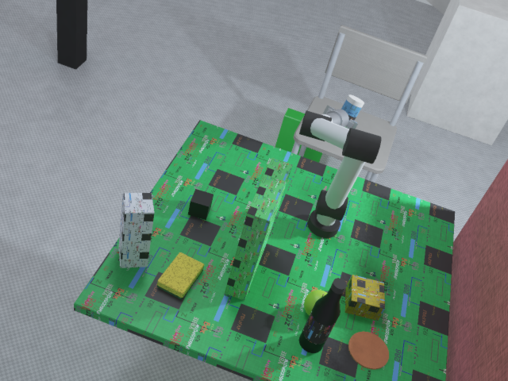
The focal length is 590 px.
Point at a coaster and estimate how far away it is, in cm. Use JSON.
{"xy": [368, 350], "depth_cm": 142.8}
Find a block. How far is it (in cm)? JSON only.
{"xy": [200, 204], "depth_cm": 160.1}
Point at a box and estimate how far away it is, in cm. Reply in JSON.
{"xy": [364, 298], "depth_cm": 148.0}
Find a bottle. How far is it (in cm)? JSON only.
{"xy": [322, 318], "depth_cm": 130.4}
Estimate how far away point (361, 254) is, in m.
1.664
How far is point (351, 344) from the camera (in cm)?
142.9
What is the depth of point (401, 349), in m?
1.455
